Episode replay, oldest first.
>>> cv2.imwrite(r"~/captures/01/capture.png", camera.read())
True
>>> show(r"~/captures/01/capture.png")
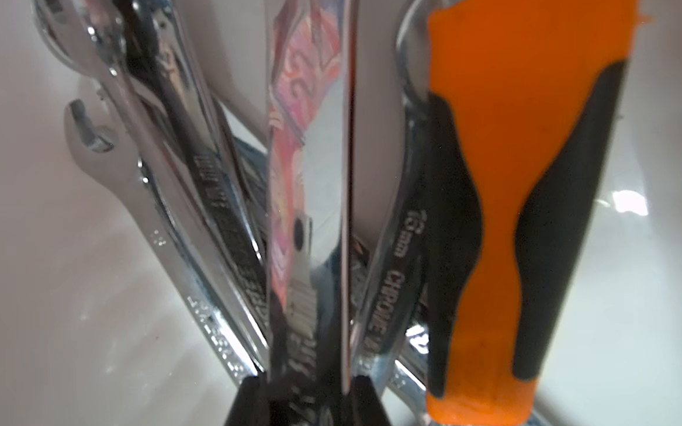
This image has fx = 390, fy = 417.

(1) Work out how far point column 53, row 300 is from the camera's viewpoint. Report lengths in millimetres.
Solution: 111
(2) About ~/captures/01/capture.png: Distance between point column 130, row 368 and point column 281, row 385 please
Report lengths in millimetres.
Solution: 79
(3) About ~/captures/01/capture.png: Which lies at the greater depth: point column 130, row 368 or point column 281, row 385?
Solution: point column 130, row 368
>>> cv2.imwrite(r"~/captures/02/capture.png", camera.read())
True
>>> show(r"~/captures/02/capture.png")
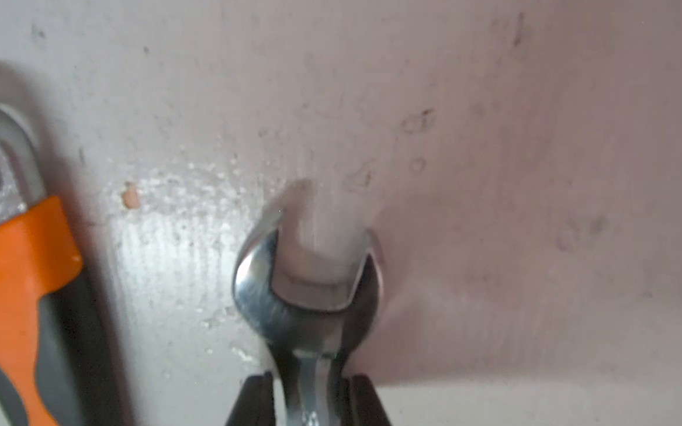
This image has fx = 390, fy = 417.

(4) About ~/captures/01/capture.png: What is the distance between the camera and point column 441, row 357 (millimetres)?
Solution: 95
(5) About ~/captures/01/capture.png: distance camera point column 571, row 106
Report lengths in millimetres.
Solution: 62
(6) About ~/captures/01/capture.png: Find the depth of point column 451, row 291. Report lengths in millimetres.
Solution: 85
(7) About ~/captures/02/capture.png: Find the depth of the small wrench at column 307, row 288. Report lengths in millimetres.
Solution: 88
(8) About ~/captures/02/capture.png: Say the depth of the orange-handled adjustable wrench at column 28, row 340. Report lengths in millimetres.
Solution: 86
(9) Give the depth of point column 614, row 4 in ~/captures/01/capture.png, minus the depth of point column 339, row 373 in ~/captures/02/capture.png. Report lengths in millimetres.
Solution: -37
